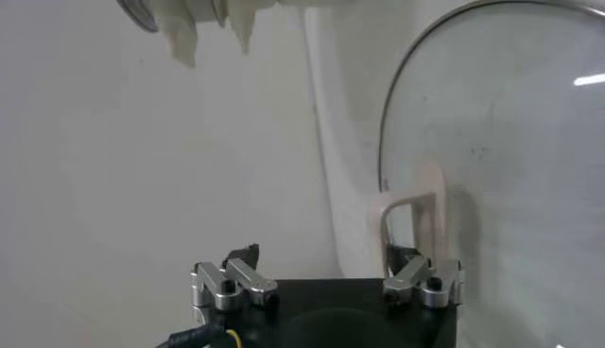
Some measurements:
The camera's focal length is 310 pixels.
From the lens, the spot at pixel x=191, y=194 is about 61.8 centimetres away.
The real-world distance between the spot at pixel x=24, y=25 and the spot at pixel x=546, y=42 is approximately 75.1 centimetres.
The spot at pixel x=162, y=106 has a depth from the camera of 59.6 centimetres.
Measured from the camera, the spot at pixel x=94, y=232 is 58.6 centimetres away.
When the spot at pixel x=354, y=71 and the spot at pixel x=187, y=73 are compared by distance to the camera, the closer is the spot at pixel x=354, y=71.
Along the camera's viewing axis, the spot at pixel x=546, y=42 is 14.6 centimetres out.
